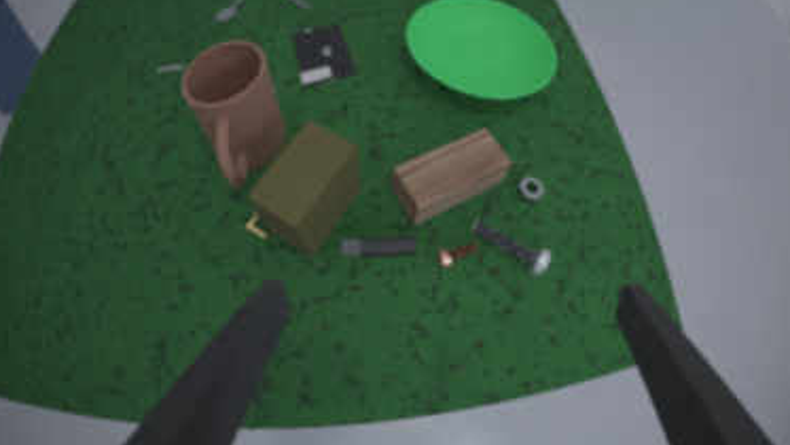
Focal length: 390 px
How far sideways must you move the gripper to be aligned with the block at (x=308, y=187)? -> Something like 9.3 cm to the left.
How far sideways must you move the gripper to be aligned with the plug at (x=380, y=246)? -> Something like 5.5 cm to the left.
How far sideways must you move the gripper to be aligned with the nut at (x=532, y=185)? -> Something like 6.9 cm to the right.
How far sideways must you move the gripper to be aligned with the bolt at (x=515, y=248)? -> Something like 4.8 cm to the right.
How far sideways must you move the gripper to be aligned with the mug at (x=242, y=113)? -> Something like 15.0 cm to the left.
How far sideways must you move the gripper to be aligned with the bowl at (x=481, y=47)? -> Something like 2.9 cm to the right.
